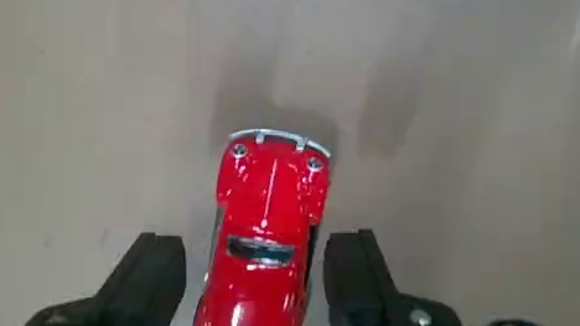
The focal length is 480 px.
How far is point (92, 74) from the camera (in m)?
0.213
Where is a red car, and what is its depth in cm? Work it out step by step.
Location: (273, 184)
Opposite edges: (212, 250), (308, 268)
Size in pixels = sqrt((308 - 212)^2 + (268 - 250)^2) = 98 px
True size: about 3.3 cm
Depth = focal length * true size / size in pixels = 480 * 3.3 / 98 = 16.2 cm
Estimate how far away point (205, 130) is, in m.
0.214
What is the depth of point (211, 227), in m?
0.219
